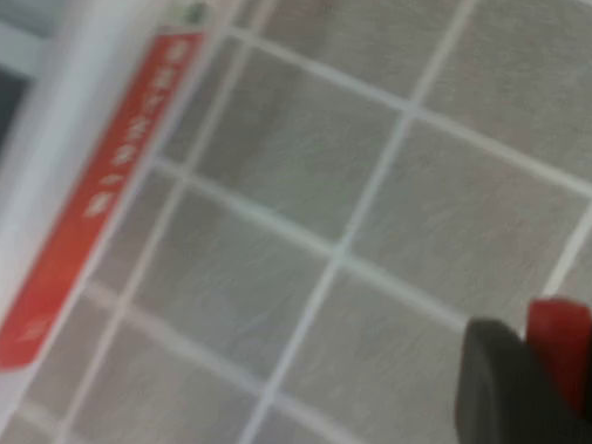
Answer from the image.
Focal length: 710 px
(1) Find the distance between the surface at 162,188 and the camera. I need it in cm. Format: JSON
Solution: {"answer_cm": 19.2}
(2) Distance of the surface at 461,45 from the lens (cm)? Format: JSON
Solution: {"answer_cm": 17.4}
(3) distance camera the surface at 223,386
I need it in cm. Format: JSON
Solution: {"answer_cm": 18.5}
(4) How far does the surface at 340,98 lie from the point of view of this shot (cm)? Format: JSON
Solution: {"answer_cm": 18.0}
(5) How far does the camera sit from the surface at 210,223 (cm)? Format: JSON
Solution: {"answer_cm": 18.8}
